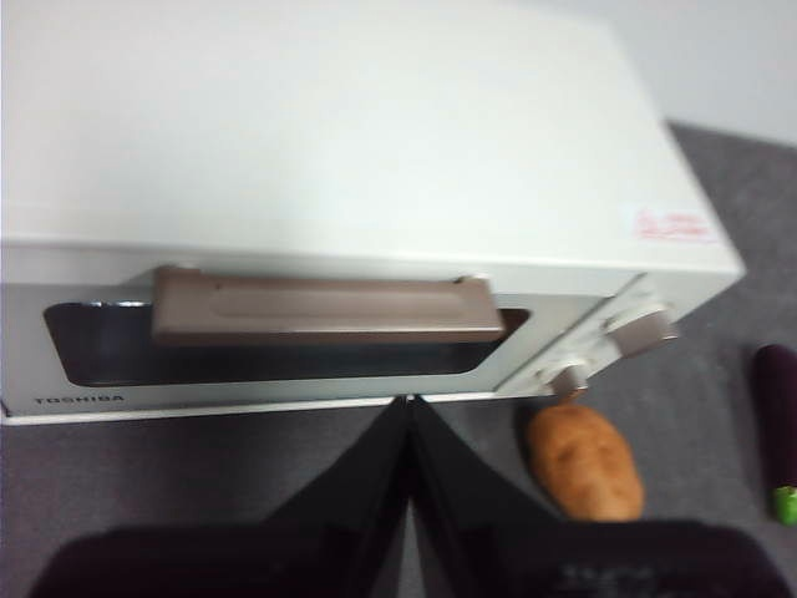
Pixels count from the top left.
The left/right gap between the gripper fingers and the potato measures 4.6 inches right.
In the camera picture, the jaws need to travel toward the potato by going down.
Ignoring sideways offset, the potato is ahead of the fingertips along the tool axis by 8.4 inches.
